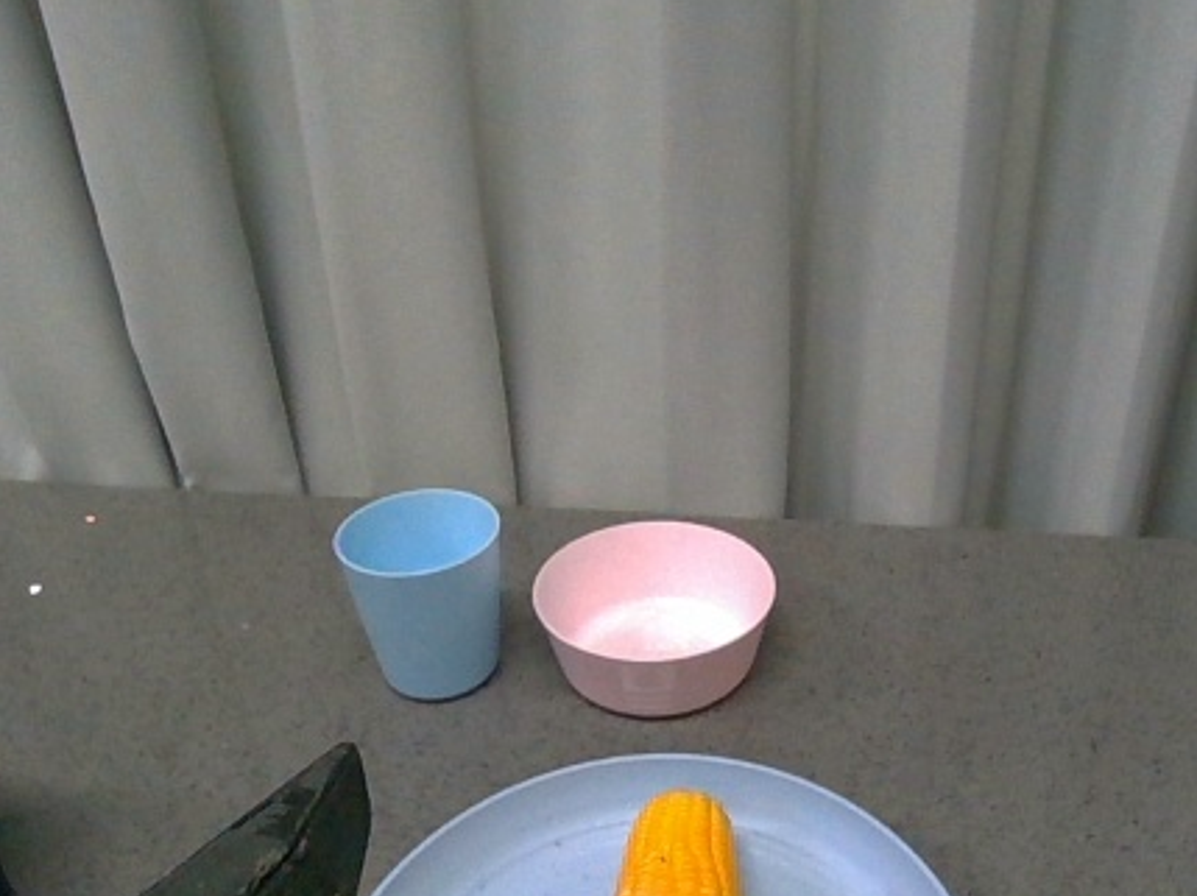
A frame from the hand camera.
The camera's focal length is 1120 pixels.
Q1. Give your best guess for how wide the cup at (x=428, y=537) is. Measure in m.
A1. Around 0.067 metres, I'd say.

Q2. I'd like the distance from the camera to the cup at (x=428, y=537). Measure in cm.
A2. It's 57.0 centimetres away.

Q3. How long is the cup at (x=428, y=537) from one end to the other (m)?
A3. I'd guess 0.104 metres.

